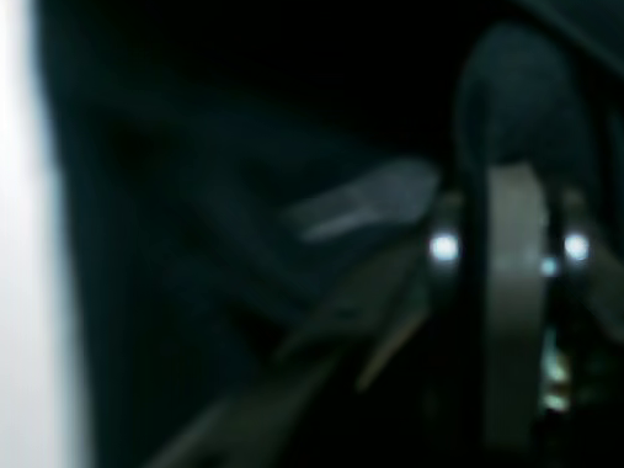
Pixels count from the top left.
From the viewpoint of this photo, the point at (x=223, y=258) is 16.0 cm away.
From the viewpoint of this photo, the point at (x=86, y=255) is 16.4 cm away.
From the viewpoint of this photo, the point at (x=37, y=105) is 17.7 cm away.
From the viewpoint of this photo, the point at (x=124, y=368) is 15.7 cm away.
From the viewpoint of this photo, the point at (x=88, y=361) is 16.1 cm away.
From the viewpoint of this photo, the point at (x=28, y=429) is 16.4 cm away.
